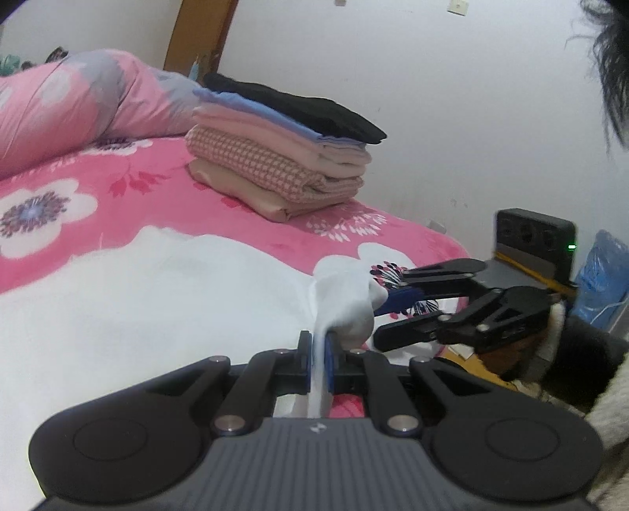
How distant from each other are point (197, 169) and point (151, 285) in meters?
0.374

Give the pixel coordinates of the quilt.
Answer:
(78,106)

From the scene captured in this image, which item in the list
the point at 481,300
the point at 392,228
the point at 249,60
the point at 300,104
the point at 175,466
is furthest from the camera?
the point at 249,60

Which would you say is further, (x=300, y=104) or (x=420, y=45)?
(x=420, y=45)

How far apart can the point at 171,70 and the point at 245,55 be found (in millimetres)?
882

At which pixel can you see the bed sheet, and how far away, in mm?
(165, 184), 473 mm

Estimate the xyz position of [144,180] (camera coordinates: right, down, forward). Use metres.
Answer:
(-0.321, -0.165, 0.466)

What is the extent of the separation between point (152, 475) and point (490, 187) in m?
1.312

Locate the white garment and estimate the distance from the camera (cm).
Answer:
[157,298], 21.4 cm

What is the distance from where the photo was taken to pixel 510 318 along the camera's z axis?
171mm

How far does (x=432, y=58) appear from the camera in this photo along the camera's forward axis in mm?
960

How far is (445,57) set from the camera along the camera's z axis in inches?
36.52

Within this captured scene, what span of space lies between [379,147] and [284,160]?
97.7 centimetres

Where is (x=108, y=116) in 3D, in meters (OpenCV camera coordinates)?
(-0.532, -0.389, 0.536)

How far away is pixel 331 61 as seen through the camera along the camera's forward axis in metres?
1.213

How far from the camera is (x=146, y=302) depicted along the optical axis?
8.14 inches

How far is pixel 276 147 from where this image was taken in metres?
0.414

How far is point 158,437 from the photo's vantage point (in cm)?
5.2

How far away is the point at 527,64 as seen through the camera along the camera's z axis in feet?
2.399

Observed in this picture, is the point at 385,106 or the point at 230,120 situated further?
the point at 385,106
